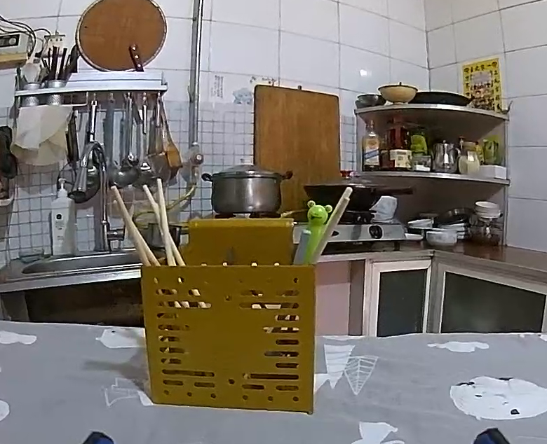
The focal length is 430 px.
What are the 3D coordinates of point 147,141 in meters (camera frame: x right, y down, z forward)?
(-0.491, -0.331, 1.640)

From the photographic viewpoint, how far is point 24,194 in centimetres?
147.4

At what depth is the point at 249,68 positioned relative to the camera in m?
1.855

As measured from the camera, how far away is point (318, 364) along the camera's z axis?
17.73 inches

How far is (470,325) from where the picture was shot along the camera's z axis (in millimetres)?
1430

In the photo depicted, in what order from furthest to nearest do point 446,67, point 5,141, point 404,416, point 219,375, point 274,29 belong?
point 446,67 → point 274,29 → point 5,141 → point 219,375 → point 404,416

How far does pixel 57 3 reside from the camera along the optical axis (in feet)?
4.832

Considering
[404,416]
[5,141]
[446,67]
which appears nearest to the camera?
[404,416]

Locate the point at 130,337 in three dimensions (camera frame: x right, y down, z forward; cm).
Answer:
(-18.5, 14.3, 51.9)

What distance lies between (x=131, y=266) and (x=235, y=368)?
0.854 meters

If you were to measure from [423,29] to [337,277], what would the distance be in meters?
1.736

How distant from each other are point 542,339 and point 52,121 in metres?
1.543

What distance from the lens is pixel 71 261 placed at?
135.4 cm

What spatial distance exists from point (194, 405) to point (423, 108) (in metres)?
1.828

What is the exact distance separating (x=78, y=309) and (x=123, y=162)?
0.660 meters

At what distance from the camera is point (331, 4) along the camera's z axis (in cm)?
202.9

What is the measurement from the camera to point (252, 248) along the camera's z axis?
1.407ft

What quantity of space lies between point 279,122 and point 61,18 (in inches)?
41.91

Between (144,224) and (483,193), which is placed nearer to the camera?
(144,224)

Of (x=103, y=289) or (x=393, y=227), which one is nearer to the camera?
(x=103, y=289)

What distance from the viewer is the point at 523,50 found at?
173.4 cm

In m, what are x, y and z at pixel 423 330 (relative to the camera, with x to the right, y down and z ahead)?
(0.590, 0.412, 1.590)

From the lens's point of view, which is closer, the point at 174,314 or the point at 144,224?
the point at 174,314
